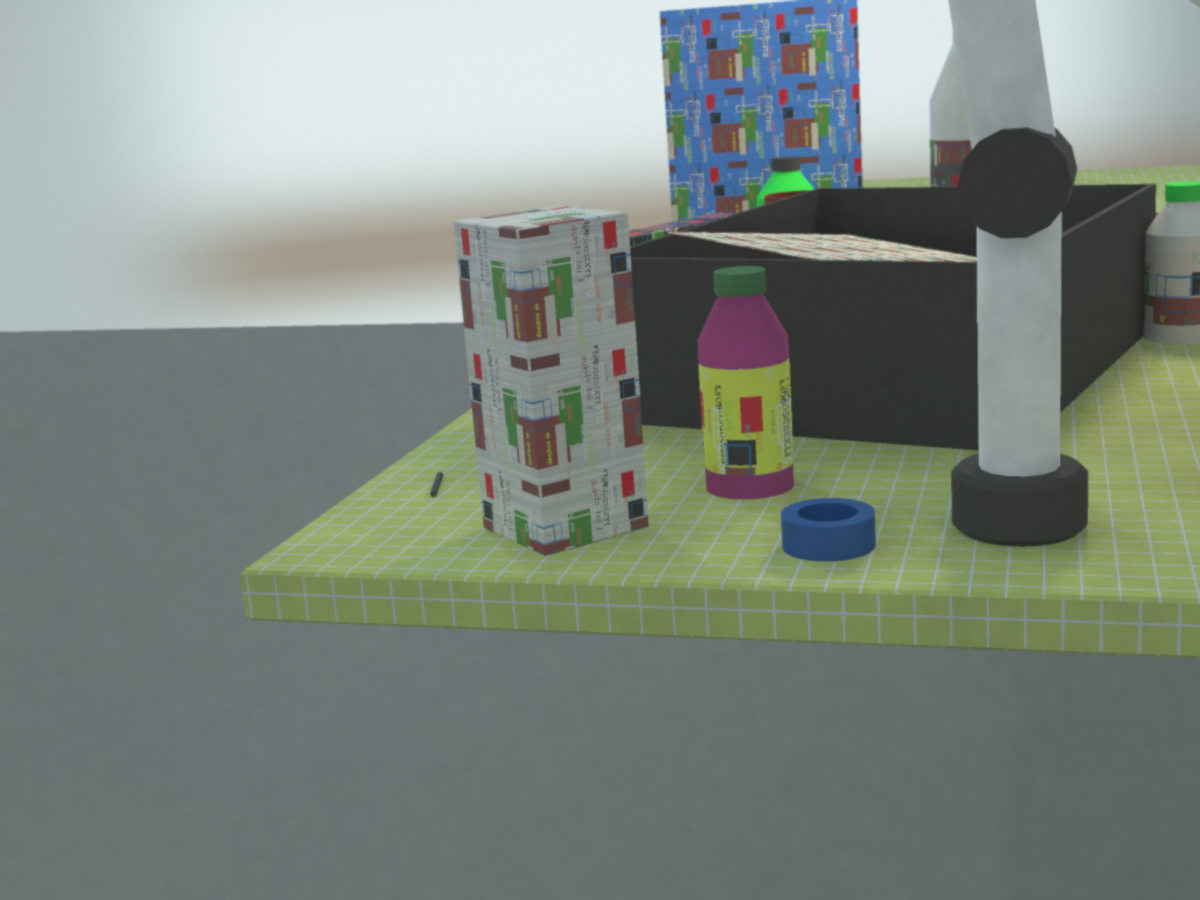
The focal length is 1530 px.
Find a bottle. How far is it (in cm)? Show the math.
Position in the image: (1174, 268)
Opposite edges: (1172, 182), (1172, 343)
Size in the image = 343 − 182 = 161 px
True size ≈ 12.7 cm
Distance from the camera = focal length × true size ÷ size in the image = 1530 × 12.7 ÷ 161 = 120.7 cm
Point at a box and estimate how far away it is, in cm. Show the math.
Position in the image: (553, 375)
Opposite edges: (470, 388), (637, 372)
Size in the image = √((637 − 470)² + (388 − 372)²) = 168 px
True size ≈ 9.5 cm
Distance from the camera = focal length × true size ÷ size in the image = 1530 × 9.5 ÷ 168 = 86.5 cm
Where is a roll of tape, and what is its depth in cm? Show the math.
Position in the image: (828, 529)
Opposite edges: (781, 530), (875, 530)
Size in the image = 875 − 781 = 94 px
True size ≈ 4.9 cm
Distance from the camera = focal length × true size ÷ size in the image = 1530 × 4.9 ÷ 94 = 79.8 cm
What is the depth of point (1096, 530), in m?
0.810
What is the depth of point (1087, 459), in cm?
93.5
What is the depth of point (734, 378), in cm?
88.8
